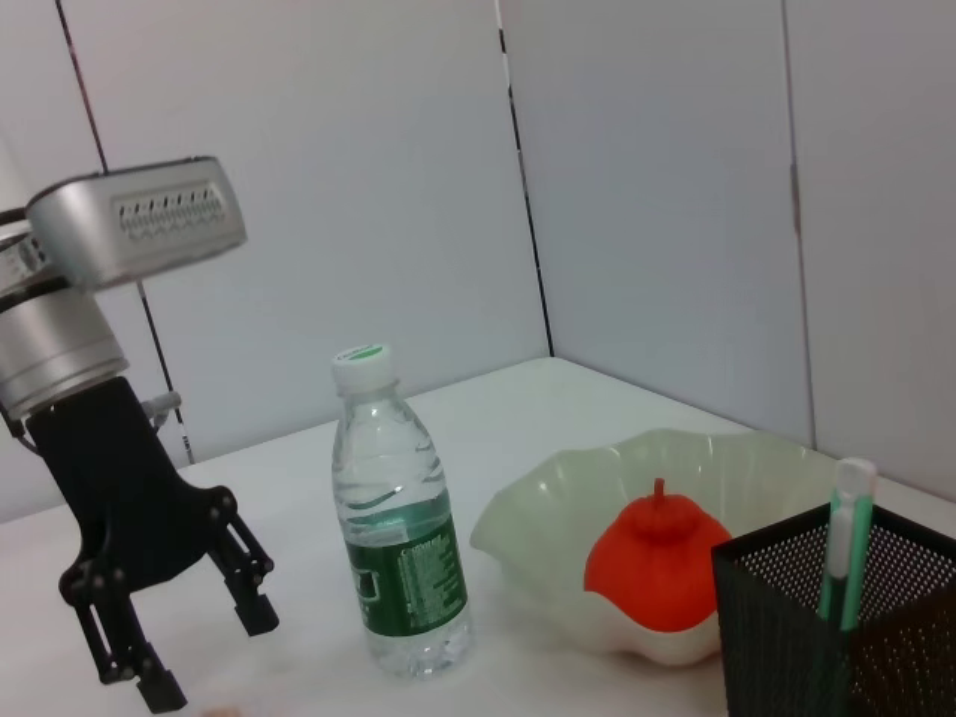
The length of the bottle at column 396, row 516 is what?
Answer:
~18.0 centimeters
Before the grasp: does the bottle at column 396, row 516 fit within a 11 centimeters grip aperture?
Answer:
yep
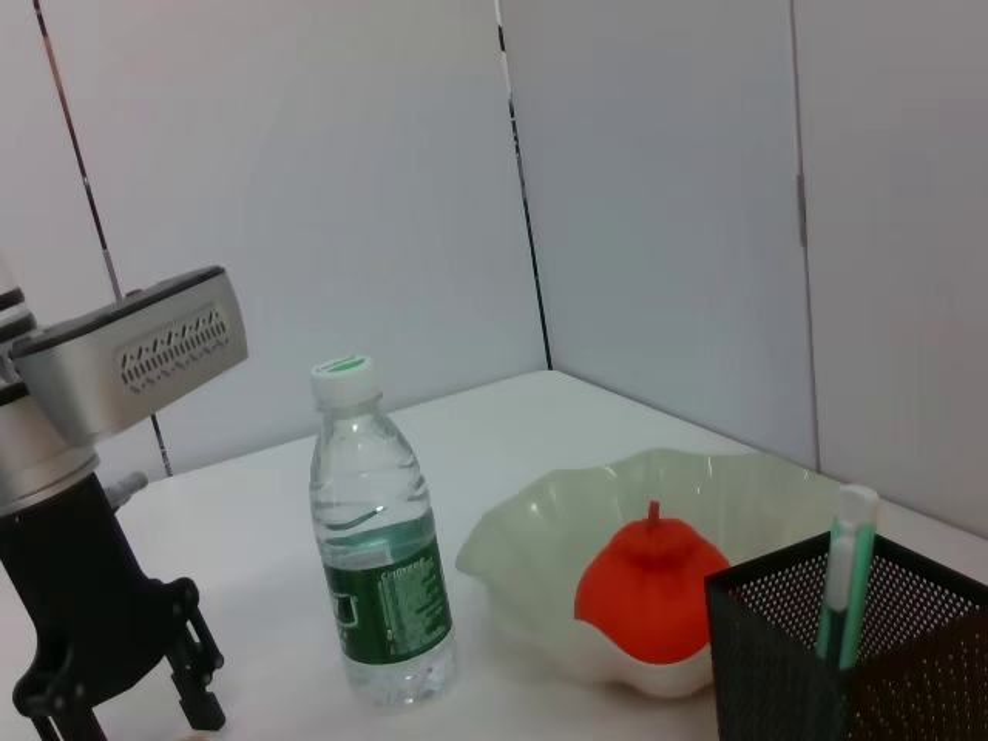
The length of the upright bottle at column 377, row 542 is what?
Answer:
~17.9 centimeters
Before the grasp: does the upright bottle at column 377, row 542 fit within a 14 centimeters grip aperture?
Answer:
yep
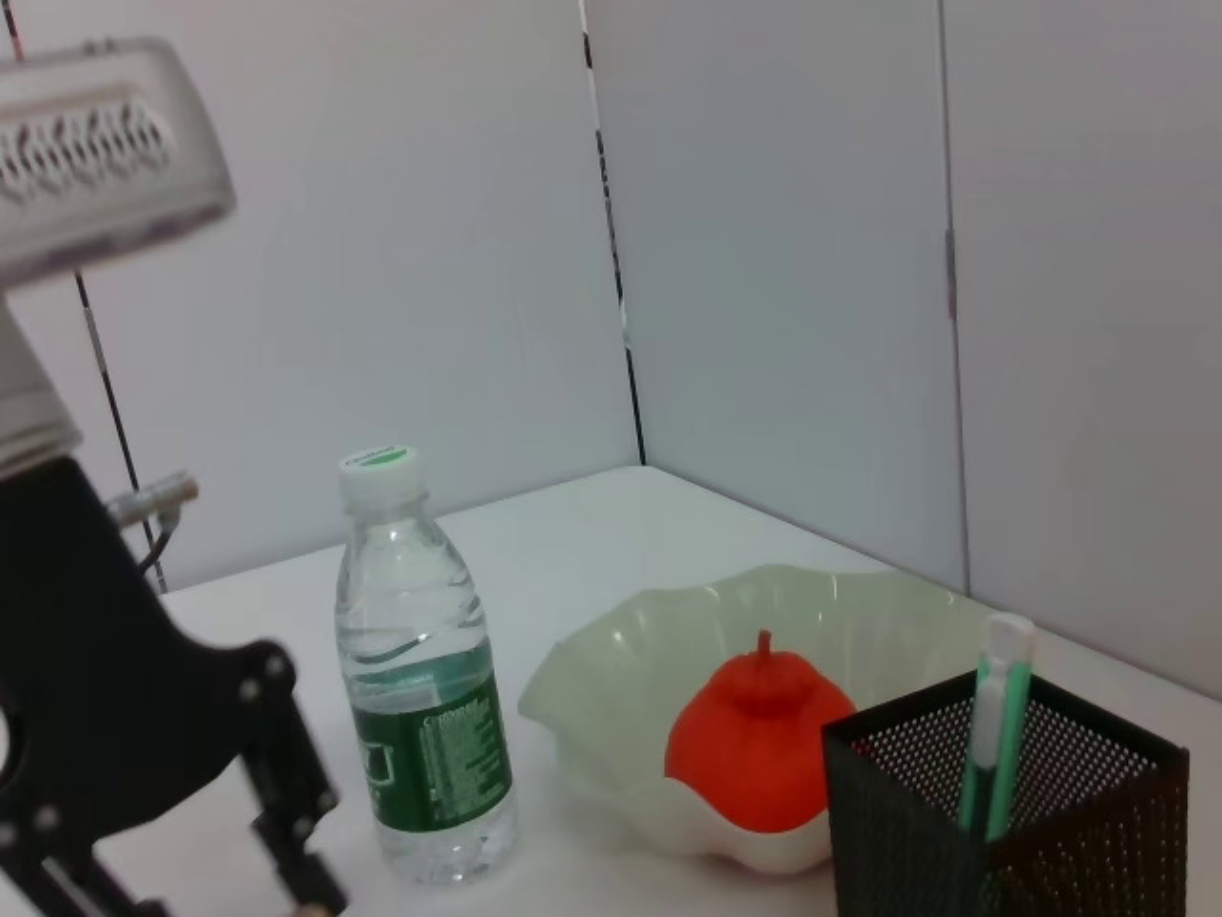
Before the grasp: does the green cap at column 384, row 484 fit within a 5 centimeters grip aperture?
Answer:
yep
